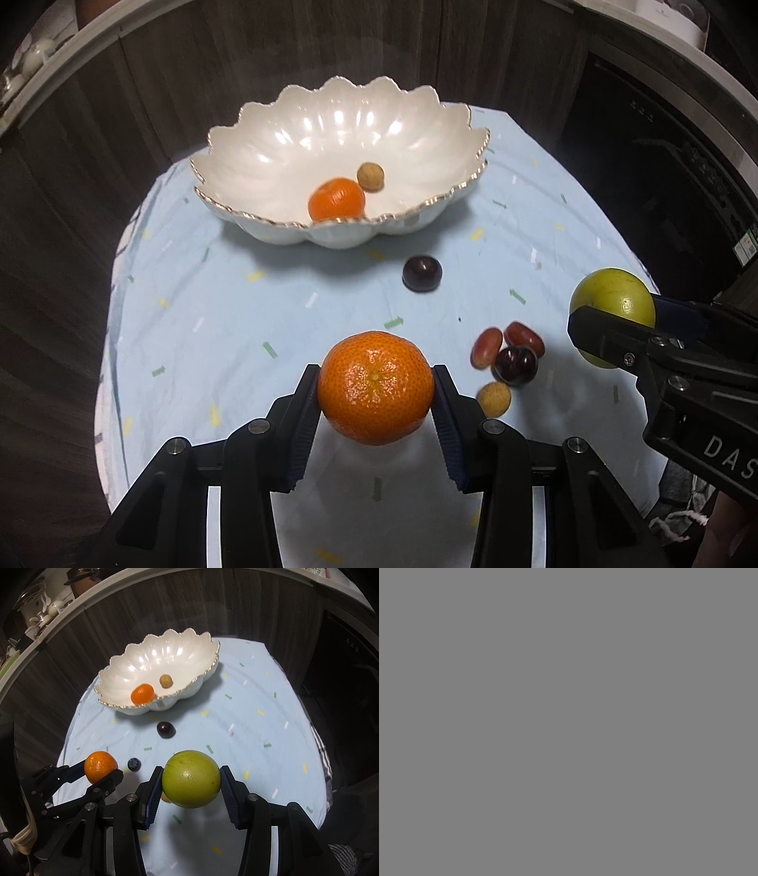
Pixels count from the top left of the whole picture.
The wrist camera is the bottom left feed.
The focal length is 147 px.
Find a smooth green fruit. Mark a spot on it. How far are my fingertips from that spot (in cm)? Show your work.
Where the fingertips would meet: pixel (192, 771), depth ≈ 12.9 cm
Smooth green fruit: pixel (190, 778), depth ≈ 9.5 cm
Forward = object depth - fingertip depth = 9.5 - 12.9 = -3.4 cm
Right of the fingertips ≈ -0.2 cm
Down from the fingertips ≈ -0.5 cm
Straight-line distance = √(forward² + right² + down²) = √((-3.4)² + (-0.2)² + (-0.5)²) = 3.4 cm
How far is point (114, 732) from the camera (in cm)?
26.6
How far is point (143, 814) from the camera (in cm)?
6.5
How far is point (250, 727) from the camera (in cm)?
22.0
